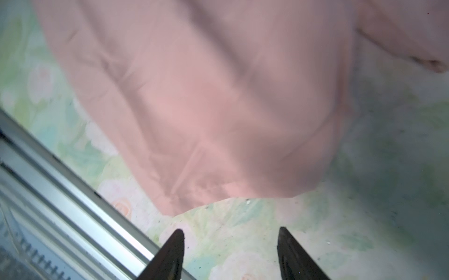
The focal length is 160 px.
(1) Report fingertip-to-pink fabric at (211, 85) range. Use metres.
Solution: The distance from the fingertips to the pink fabric at (211, 85) is 0.141m.
